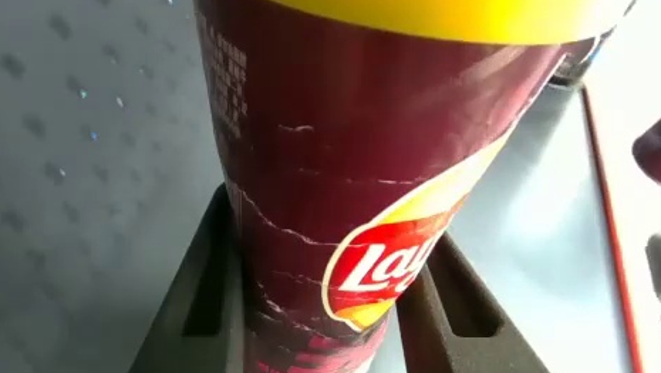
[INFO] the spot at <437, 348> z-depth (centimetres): 8
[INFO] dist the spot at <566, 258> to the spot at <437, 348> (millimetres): 267
